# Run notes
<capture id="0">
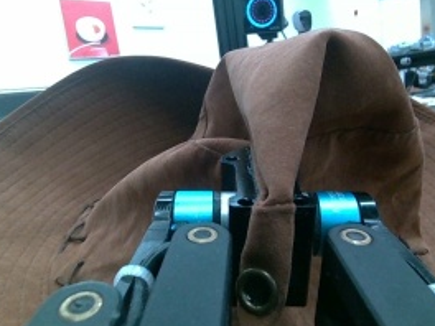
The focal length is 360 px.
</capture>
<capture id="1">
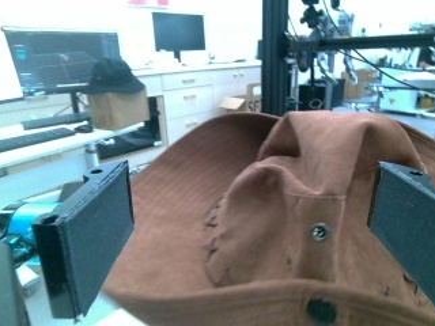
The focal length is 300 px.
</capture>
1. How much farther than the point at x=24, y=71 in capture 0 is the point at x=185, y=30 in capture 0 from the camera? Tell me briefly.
About 3.5 feet.
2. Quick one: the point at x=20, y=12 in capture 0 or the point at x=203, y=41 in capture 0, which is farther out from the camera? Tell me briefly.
Looks like the point at x=203, y=41 in capture 0.
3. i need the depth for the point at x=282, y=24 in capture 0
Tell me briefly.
I'd estimate 3.7 feet.
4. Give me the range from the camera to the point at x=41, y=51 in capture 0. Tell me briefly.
Roughly 9.7 feet from the viewpoint.
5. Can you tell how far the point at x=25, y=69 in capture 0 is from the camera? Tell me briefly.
I'd say 9.4 feet.
